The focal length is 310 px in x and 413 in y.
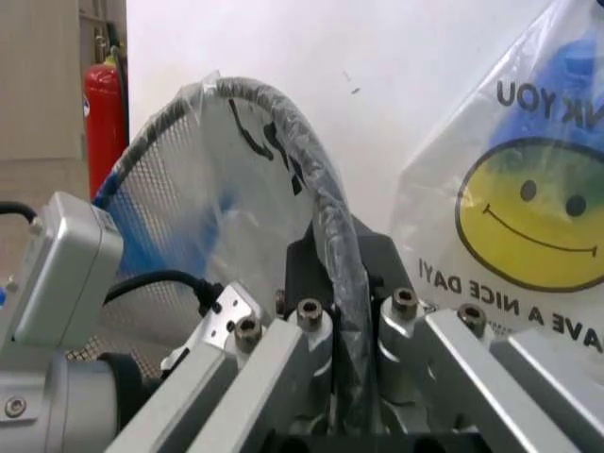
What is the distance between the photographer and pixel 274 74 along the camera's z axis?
47.5 cm

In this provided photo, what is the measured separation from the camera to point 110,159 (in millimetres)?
753

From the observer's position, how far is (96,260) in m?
0.14

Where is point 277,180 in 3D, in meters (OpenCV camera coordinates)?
(-0.010, -0.018, 0.150)

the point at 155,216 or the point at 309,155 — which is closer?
the point at 309,155

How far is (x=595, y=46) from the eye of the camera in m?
0.27

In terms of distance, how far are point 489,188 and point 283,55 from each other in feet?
1.02

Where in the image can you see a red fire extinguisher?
(104, 108)

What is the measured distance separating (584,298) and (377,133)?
0.26 metres

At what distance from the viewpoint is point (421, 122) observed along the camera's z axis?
0.37m

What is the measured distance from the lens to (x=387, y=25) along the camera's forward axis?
375 millimetres

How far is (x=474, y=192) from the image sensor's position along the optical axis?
13.03 inches

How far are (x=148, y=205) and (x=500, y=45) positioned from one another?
0.35 meters

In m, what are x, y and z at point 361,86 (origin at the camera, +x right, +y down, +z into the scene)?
(0.084, -0.143, 0.404)

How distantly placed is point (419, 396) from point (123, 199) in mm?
190

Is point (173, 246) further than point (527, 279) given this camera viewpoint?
No

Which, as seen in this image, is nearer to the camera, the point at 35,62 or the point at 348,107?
the point at 348,107

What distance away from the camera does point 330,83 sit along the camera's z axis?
42.7cm
